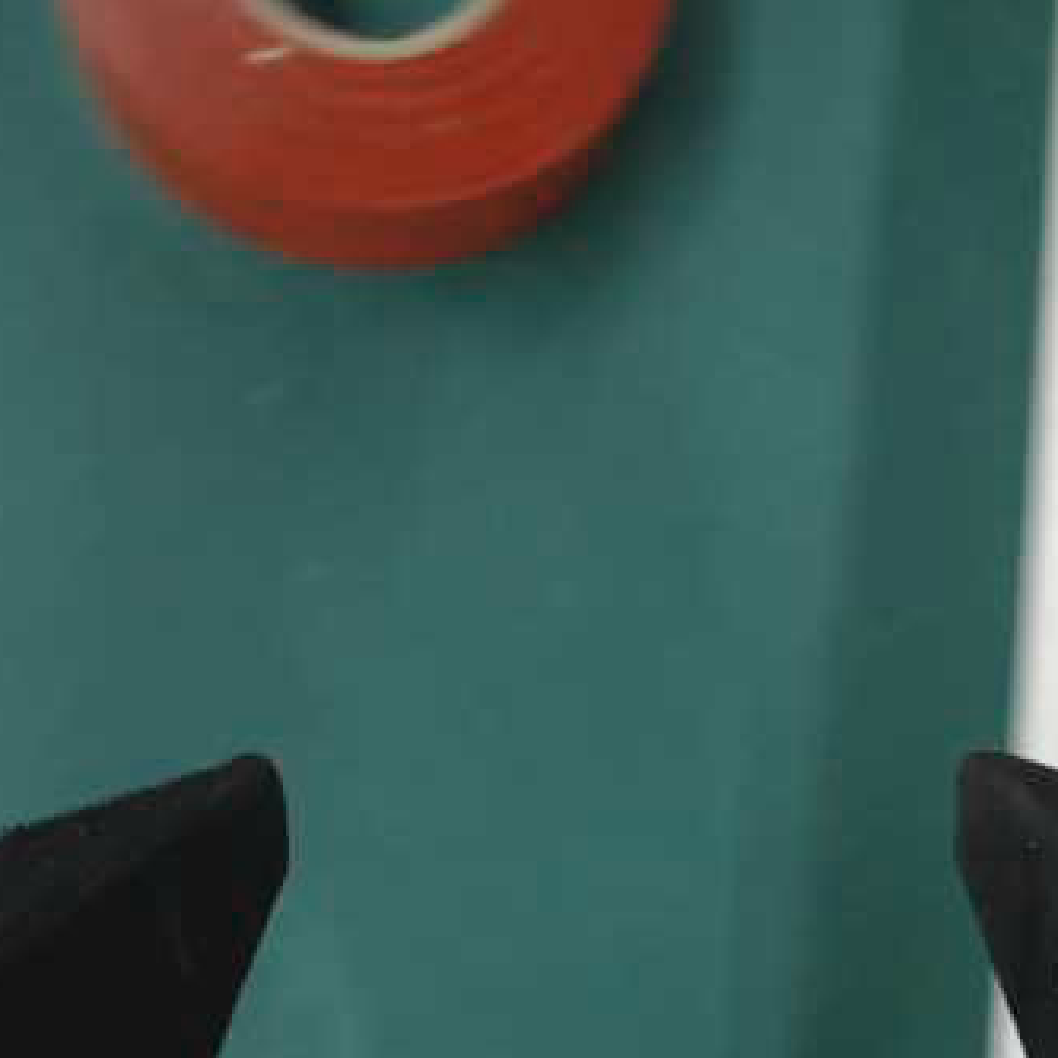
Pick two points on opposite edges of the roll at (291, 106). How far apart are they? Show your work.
Actual size ~ 6.2 cm
Edge pixels: (103, 106), (624, 106)
Apparent size = 624 - 103 = 521 px
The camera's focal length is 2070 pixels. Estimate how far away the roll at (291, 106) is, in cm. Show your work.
Distance from the camera = focal length * actual size / apparent size = 2070 * 6.2 / 521 = 24.6 cm
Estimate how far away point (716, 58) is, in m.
0.27
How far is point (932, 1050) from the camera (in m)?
0.25
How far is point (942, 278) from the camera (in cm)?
27.1
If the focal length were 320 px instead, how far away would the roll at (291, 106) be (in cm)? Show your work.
Distance from the camera = focal length * actual size / apparent size = 320 * 6.2 / 521 = 3.8 cm
